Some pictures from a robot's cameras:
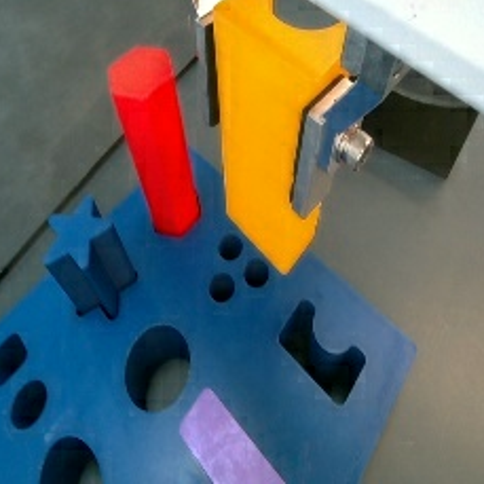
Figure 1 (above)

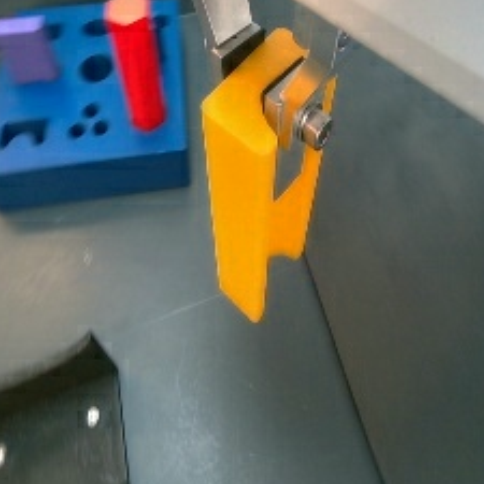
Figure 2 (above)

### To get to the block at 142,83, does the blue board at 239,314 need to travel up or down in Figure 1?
up

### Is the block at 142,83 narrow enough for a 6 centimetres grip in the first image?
Yes.

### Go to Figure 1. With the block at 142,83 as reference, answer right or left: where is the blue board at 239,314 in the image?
right

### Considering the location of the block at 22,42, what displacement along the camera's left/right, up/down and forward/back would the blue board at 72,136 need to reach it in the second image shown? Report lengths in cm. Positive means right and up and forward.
[-5.5, 8.0, -0.5]

